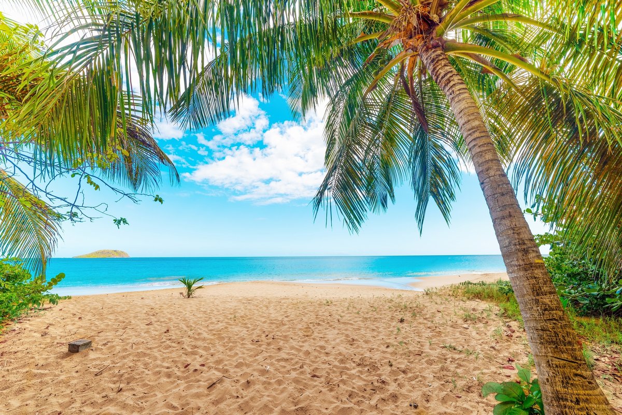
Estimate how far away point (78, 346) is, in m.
3.371
